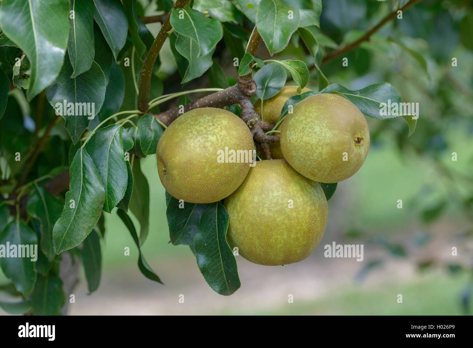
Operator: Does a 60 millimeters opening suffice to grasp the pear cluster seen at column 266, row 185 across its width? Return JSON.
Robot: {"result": false}
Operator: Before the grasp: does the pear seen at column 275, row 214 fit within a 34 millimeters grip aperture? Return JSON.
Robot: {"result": false}
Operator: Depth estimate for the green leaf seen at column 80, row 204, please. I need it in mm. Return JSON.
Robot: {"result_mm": 455}
